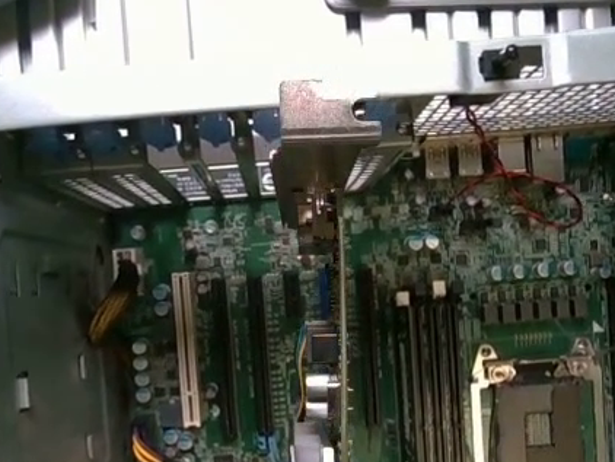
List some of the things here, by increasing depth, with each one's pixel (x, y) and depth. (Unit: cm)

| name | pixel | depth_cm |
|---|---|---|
| black yellow cable bundle | [118, 300] | 26.2 |
| thin red wire | [510, 177] | 32.0 |

